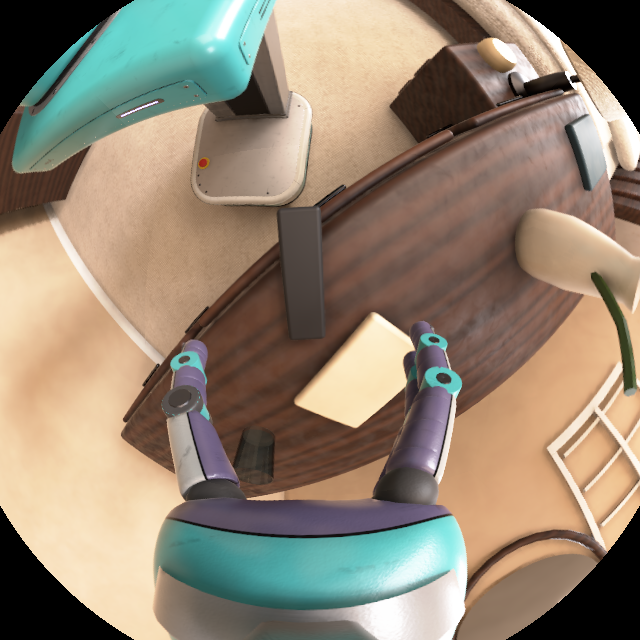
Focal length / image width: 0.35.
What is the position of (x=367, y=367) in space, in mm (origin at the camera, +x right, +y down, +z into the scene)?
(69, 69, 315)

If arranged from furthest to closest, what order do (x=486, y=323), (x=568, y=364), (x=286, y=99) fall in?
(x=568, y=364)
(x=286, y=99)
(x=486, y=323)

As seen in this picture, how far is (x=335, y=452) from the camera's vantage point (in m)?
0.453

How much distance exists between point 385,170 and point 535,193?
0.281 meters

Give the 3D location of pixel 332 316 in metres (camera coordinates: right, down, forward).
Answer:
(0.017, -0.005, 0.296)

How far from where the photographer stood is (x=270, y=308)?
28.7 centimetres

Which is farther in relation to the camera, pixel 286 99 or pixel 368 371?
pixel 286 99

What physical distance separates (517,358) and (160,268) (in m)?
1.514

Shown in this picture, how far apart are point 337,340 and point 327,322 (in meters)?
0.032

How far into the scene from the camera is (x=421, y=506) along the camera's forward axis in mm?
31

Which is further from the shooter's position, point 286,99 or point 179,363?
point 286,99

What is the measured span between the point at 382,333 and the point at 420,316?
6.8 cm

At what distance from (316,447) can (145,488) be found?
40.06 inches

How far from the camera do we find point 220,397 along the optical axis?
0.359 metres

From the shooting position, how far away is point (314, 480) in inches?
20.83

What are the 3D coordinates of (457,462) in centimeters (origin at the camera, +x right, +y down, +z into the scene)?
(69.3, 71.9, 81.2)

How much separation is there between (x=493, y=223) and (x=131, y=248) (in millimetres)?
1525

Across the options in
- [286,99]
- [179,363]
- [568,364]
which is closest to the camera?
[179,363]

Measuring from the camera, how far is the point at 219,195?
656 mm

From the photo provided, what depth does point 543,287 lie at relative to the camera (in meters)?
0.286

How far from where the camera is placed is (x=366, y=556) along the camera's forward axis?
20 millimetres

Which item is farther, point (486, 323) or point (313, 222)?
point (486, 323)

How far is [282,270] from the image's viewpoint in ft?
0.835
